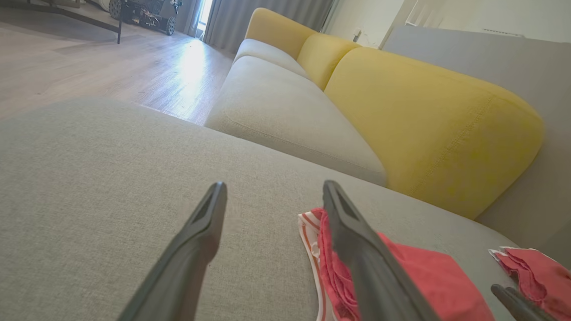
Please report the distance between the lens and the point at [307, 45]. Give it in feet. No need to be exact.
=> 8 feet.
Which lies at the greater depth: the point at [468, 269] or the point at [184, 43]?
=> The point at [184, 43].
Next, the distance between the point at [468, 269] and the point at [106, 33]. Give it in feet. No need to be exact.
=> 9 feet.
What is the distance between the camera and the point at [399, 65] in feet? No need to be exact.
=> 3 feet.
